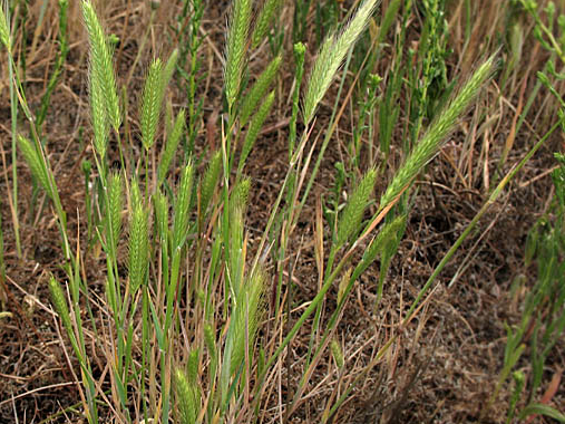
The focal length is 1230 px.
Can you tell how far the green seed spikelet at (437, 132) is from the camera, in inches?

19.4 inches

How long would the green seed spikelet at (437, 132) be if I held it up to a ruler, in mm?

75 millimetres

